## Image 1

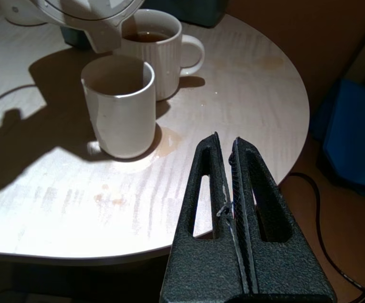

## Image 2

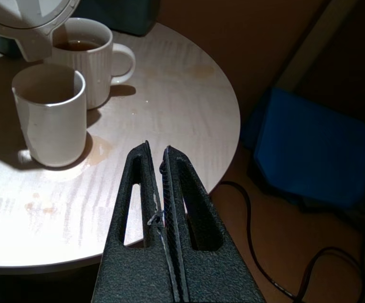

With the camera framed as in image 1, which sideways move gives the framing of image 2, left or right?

Right

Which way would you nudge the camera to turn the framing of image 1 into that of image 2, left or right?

Right

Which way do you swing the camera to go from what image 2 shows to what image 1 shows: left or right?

Left

